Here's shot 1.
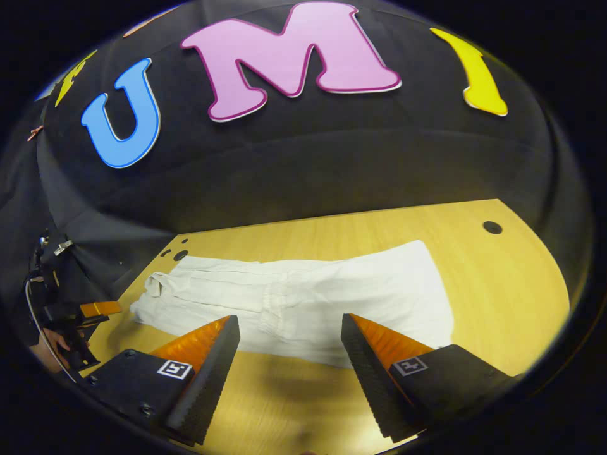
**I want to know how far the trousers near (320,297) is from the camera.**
278 mm.

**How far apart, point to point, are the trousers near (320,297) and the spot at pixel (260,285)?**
119 mm.

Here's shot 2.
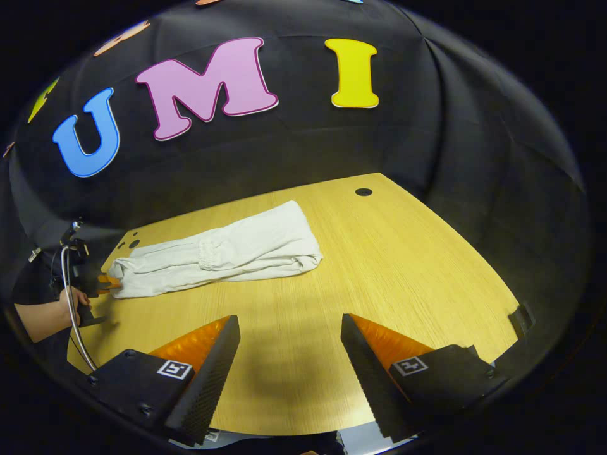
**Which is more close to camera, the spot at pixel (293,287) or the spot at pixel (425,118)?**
The spot at pixel (293,287).

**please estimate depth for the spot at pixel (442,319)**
248 mm.

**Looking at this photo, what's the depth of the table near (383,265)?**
377 mm.

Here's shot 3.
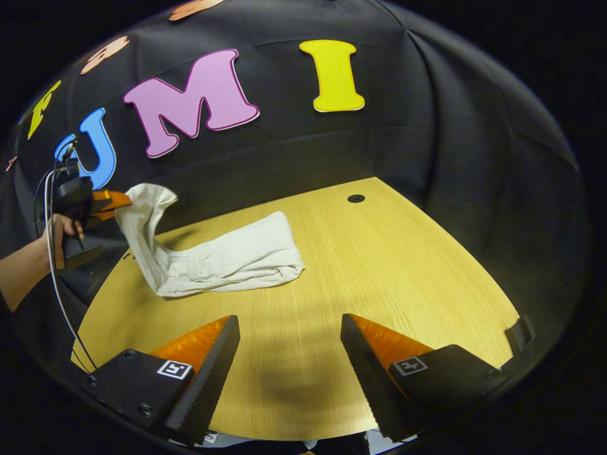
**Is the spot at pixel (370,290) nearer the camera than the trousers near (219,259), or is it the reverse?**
The spot at pixel (370,290).

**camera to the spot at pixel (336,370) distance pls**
217 mm.

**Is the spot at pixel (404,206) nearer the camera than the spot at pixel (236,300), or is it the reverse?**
The spot at pixel (236,300).

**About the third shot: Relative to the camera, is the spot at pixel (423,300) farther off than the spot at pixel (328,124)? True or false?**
False.

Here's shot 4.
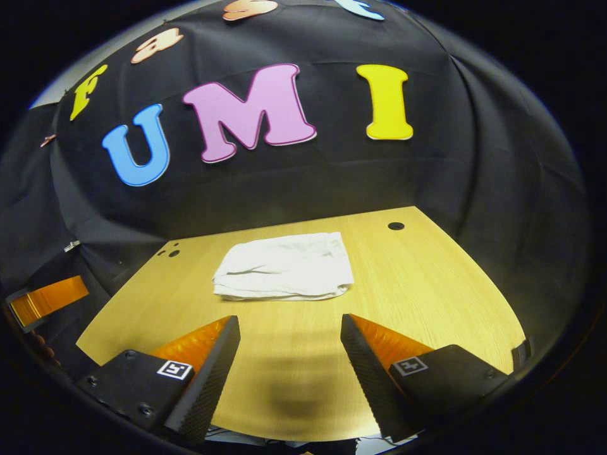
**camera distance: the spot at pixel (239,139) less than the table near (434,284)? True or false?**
False.

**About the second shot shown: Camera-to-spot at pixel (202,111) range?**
417 mm.

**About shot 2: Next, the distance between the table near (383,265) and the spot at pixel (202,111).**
623 mm.

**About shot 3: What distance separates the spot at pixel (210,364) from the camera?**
74 mm.

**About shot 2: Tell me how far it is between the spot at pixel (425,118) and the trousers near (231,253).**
843 mm.

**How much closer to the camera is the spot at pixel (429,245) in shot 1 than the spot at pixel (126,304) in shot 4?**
96 mm.

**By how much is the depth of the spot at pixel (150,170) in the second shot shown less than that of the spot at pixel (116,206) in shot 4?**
134 mm.

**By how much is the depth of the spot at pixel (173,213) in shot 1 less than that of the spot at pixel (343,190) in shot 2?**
118 mm.

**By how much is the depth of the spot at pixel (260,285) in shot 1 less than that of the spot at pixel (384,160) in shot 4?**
262 mm.

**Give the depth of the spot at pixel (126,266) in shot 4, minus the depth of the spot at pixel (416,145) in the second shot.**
117 mm.

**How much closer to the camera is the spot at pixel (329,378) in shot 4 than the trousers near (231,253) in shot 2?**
197 mm.

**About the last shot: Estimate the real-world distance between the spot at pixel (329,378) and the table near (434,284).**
304 mm.

